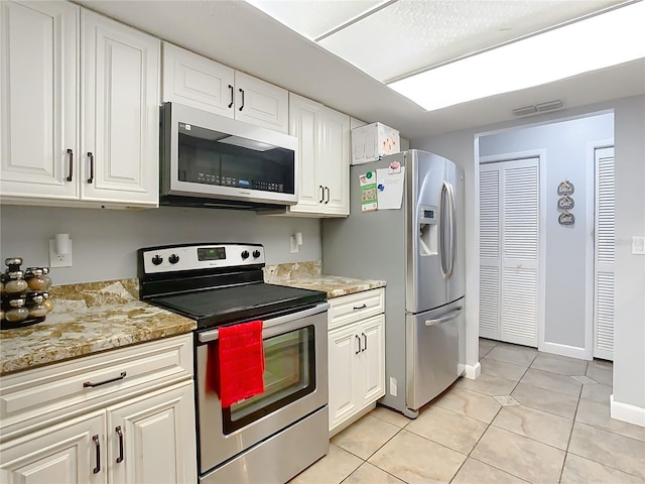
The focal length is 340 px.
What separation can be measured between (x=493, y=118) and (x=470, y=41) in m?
1.13

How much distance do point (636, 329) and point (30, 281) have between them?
10.9ft

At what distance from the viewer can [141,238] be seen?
1.77m

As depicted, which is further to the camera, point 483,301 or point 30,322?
point 483,301

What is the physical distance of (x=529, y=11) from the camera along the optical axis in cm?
150

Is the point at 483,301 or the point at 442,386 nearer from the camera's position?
the point at 442,386

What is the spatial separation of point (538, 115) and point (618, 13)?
1196 millimetres

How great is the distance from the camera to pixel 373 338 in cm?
231

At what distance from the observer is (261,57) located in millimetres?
1734

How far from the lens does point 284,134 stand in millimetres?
2025

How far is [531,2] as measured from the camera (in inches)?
56.9

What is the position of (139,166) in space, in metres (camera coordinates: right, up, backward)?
(-0.81, 0.33, -1.49)

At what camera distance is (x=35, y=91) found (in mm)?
1224

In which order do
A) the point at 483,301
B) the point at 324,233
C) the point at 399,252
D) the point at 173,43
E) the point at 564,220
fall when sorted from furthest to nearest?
the point at 483,301 > the point at 564,220 > the point at 324,233 > the point at 399,252 > the point at 173,43

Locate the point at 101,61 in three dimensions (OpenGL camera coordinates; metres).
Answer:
(-0.89, 0.73, -1.37)

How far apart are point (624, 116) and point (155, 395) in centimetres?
314

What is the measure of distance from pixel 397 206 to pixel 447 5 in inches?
44.4

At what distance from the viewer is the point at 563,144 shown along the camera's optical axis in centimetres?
339

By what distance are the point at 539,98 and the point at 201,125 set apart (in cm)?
220

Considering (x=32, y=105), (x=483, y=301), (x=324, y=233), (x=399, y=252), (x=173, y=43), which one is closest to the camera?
(x=32, y=105)

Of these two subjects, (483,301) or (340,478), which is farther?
(483,301)

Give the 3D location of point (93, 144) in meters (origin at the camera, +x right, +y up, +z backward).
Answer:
(-0.92, 0.39, -1.36)

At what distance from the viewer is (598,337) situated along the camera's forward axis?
3270mm
